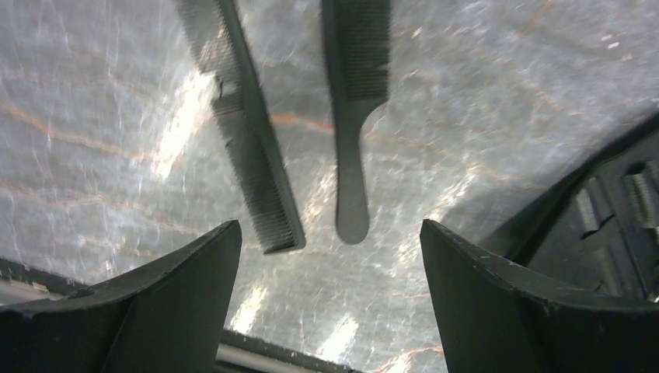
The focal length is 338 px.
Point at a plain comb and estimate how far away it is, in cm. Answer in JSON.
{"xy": [249, 139], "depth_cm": 18.7}
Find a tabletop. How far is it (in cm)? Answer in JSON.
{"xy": [481, 117], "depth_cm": 20.3}
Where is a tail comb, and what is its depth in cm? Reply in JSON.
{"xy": [352, 117], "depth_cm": 19.0}
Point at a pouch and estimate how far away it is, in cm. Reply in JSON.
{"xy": [613, 202], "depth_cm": 23.4}
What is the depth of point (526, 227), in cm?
24.3
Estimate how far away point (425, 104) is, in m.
0.19
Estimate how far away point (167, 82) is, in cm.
17.0
